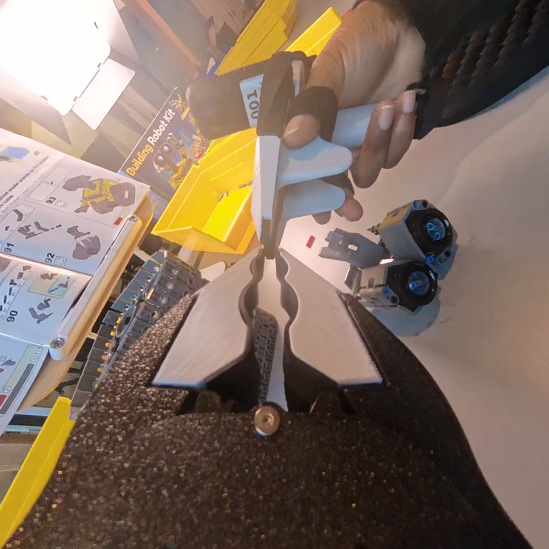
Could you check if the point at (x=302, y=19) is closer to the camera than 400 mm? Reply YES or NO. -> NO
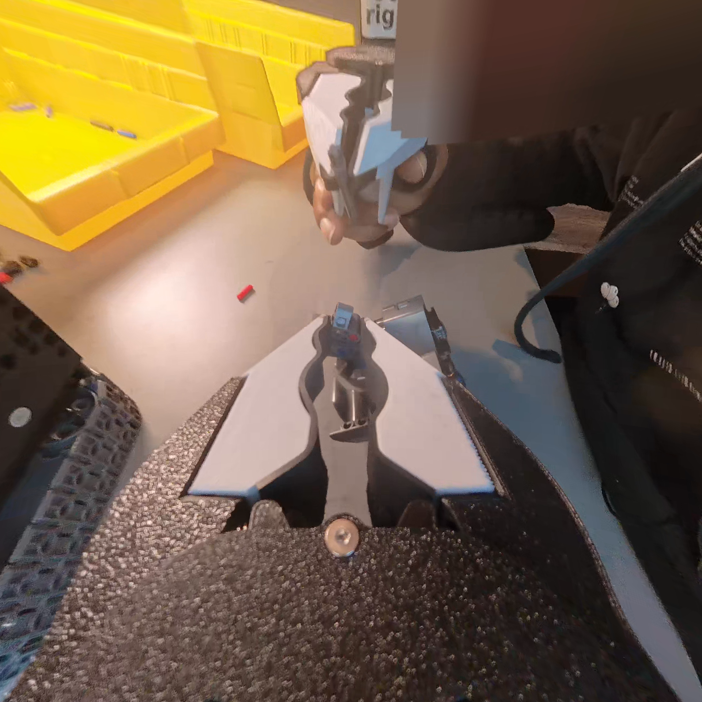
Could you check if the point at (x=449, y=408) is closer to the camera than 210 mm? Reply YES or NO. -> YES
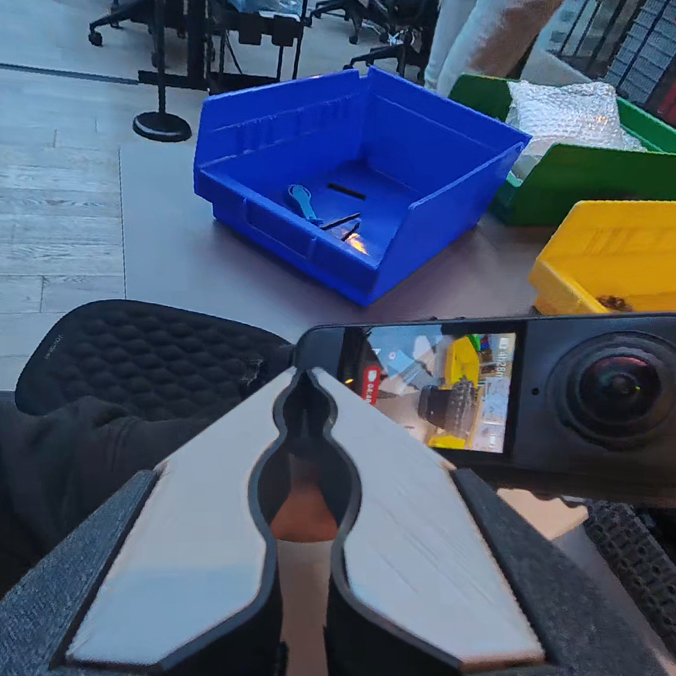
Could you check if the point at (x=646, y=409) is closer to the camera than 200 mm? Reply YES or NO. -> YES
